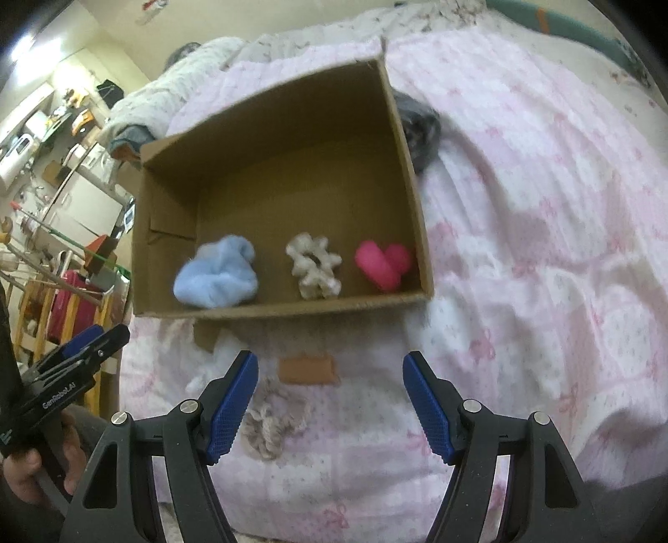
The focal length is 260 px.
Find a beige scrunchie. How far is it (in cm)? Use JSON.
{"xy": [313, 265], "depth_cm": 23.2}
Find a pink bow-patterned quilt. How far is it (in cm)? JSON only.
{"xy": [543, 259], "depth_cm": 17.5}
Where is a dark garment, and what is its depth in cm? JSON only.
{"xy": [420, 125], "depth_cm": 23.1}
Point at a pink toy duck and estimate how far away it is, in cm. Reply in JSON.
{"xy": [384, 263], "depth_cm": 19.6}
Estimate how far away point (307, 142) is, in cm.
25.2
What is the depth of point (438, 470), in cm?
15.0
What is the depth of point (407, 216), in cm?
22.5
